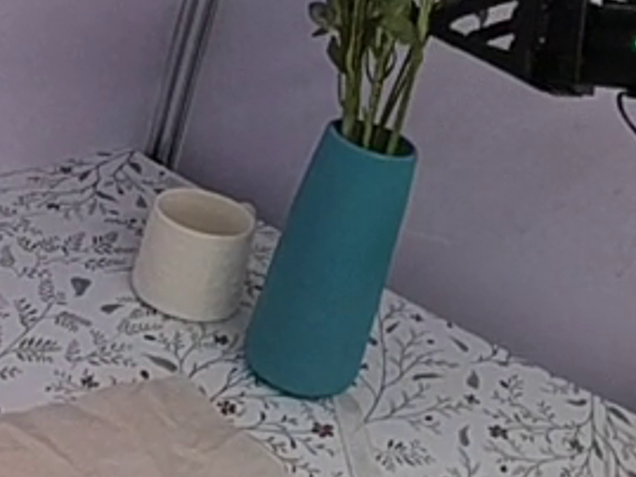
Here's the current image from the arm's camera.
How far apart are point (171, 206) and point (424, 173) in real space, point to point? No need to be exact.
30 cm.
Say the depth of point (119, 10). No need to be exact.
86 cm.
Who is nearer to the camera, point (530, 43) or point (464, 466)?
Point (530, 43).
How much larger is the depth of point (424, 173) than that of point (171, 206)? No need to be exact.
17 cm.
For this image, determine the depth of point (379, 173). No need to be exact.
56 cm.
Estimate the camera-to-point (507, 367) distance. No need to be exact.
78 cm.
